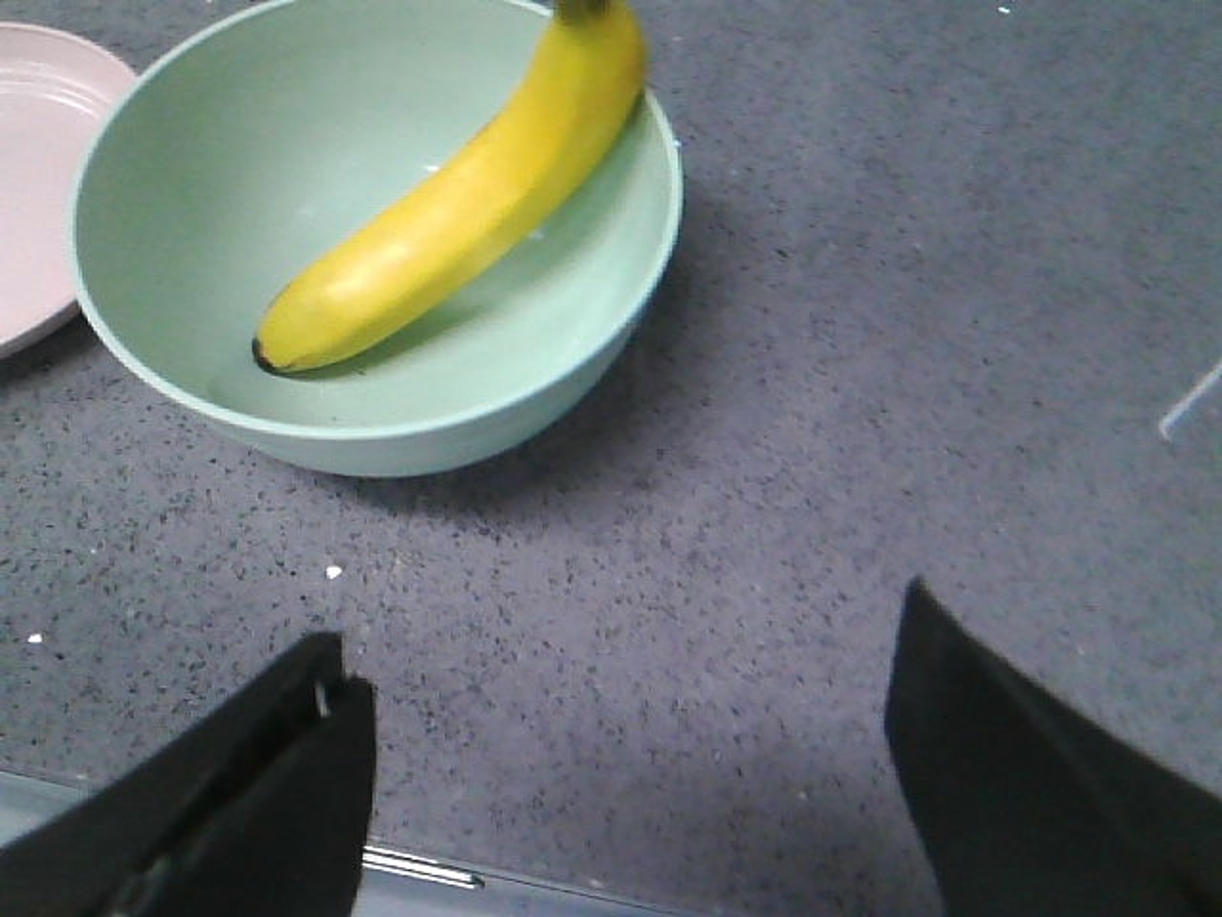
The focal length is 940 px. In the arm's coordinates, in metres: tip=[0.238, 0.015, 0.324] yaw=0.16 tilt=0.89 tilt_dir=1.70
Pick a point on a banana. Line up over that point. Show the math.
Banana: pixel (451, 228)
Spot straight below the gripper: (608, 877)
Offset right in the image ≈ -0.055 m
Offset up in the image ≈ 0.205 m
Image right, in the arm's axes = (cos(yaw), sin(yaw)) = (cos(0.16), sin(0.16)) = (0.987, 0.159)
Image up, in the arm's axes = (-sin(yaw), cos(yaw)) = (-0.159, 0.987)
Move = offset right × image right + offset up × image up = -0.055 × (0.987, 0.159) + 0.205 × (-0.159, 0.987) = (-0.087, 0.194) m
New position = tip + move = (0.238, 0.015) + (-0.087, 0.194) = (0.151, 0.209) m
Distance to move = √((-0.087)² + 0.194²) = 0.213 m
Already lined up (within 0.02 m)? 0.213 ≥ 0.02, so no
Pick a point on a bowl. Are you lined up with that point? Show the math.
Bowl: pixel (281, 125)
Spot straight below the gripper: (608, 877)
Offset right in the image ≈ -0.125 m
Offset up in the image ≈ 0.260 m
Image right, in the arm's axes = (cos(yaw), sin(yaw)) = (cos(0.16), sin(0.16)) = (0.987, 0.159)
Image up, in the arm's axes = (-sin(yaw), cos(yaw)) = (-0.159, 0.987)
Move = offset right × image right + offset up × image up = -0.125 × (0.987, 0.159) + 0.260 × (-0.159, 0.987) = (-0.165, 0.237) m
New position = tip + move = (0.238, 0.015) + (-0.165, 0.237) = (0.073, 0.252) m
Distance to move = √((-0.165)² + 0.237²) = 0.289 m
Lined up (within 0.02 m)? 0.289 ≥ 0.02, so no
